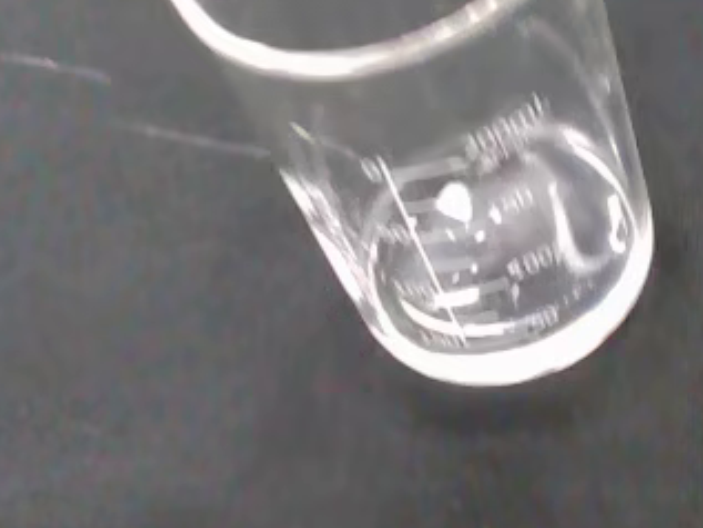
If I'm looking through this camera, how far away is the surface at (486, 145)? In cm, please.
22.6
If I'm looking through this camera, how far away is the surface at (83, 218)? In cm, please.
34.0
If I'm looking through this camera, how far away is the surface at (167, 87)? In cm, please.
36.0
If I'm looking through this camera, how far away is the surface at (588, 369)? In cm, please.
26.8
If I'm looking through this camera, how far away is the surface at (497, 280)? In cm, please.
25.3
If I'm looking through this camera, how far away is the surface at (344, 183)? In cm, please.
23.4
